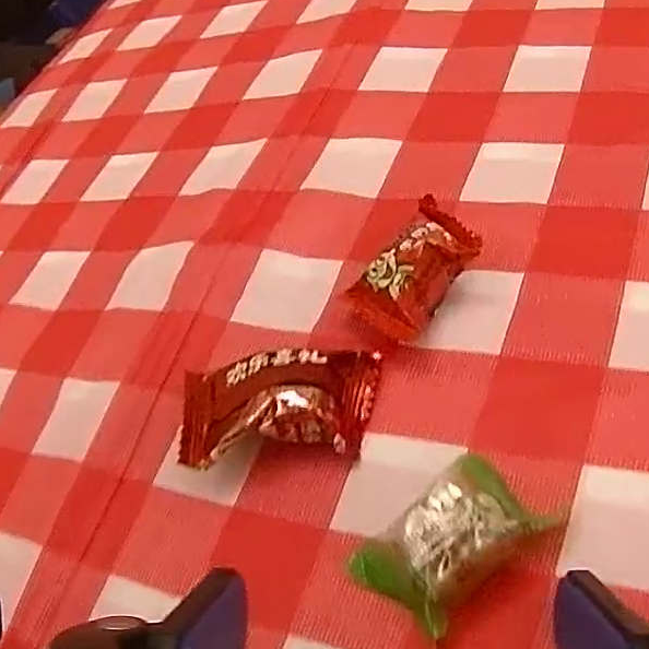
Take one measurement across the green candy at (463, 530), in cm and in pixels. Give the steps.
Real span ≈ 3.6 cm
Endpoints: (393, 600), (509, 487)
Span in the image = √((509 − 393)² + (600 − 487)²) = 162 px
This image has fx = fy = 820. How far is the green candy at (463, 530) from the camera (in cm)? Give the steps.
Depth = focal length × real span / span in the image = 820 × 3.6 / 162 = 18.2 cm
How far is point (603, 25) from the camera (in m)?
0.28
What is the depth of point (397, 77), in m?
0.30
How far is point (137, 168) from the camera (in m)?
0.32
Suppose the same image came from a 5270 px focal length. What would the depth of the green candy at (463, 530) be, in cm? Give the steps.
Depth = focal length × real span / span in the image = 5270 × 3.6 / 162 = 117.1 cm
